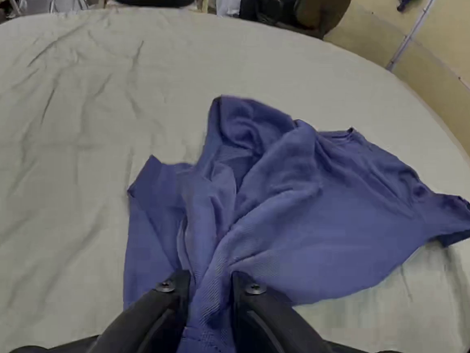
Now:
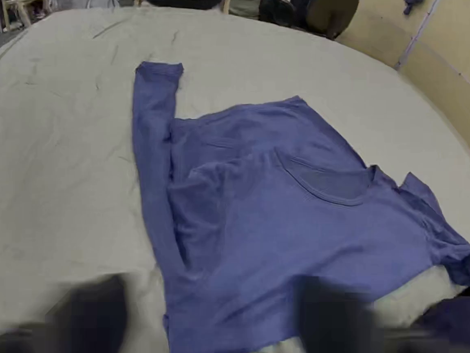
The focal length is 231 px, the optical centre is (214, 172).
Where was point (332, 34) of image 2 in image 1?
[322, 31]
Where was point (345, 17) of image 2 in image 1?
[336, 13]
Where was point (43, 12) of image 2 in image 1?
[14, 12]
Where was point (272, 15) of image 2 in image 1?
[255, 11]
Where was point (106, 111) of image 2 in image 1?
[32, 206]
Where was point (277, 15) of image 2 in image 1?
[261, 12]
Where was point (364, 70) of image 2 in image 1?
[368, 81]
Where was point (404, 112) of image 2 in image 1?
[416, 136]
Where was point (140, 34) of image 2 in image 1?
[93, 49]
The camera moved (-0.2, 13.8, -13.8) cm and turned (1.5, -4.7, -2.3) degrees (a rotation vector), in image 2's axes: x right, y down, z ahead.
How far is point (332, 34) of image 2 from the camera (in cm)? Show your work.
Match in image 1: (322, 31)
Lens distortion: too large to triangulate
Estimated depth: about 136.0 cm
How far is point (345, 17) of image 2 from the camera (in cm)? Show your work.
Match in image 1: (336, 13)
Lens distortion: too large to triangulate
Estimated depth: about 123.4 cm
